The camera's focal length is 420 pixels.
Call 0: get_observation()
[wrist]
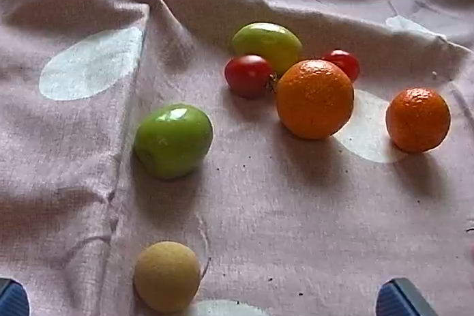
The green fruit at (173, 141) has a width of 3.5 cm.
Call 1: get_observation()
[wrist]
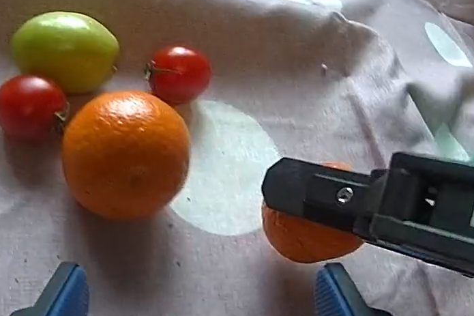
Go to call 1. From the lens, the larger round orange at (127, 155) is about 13.0 cm away.
